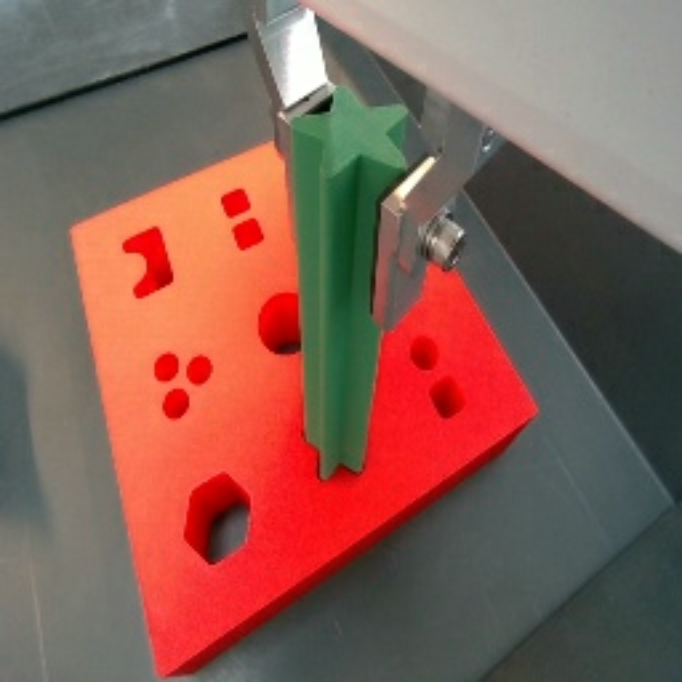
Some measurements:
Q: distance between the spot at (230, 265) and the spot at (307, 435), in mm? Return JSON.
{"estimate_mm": 112}
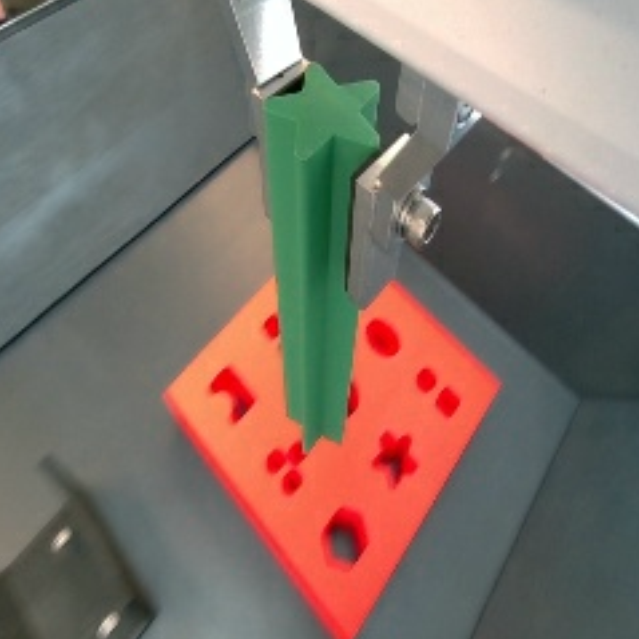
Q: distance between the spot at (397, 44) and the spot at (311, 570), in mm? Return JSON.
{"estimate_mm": 320}
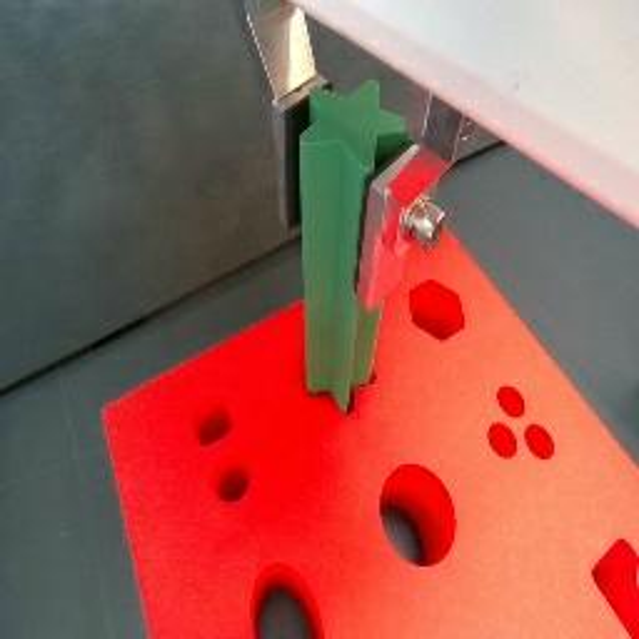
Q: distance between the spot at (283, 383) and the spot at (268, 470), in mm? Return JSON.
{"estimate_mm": 37}
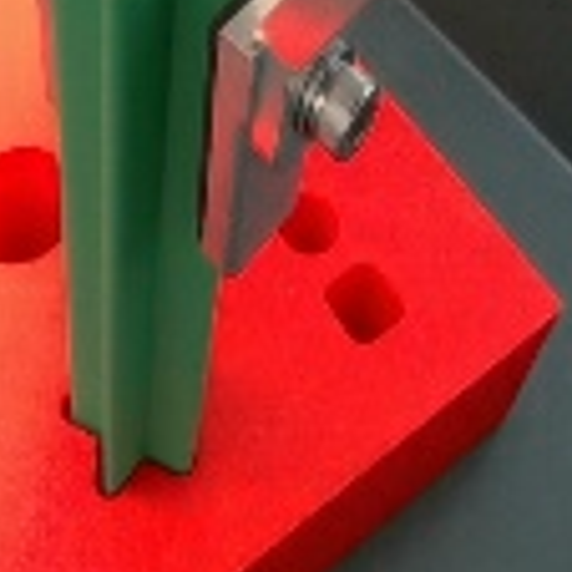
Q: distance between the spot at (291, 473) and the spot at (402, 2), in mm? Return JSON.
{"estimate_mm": 216}
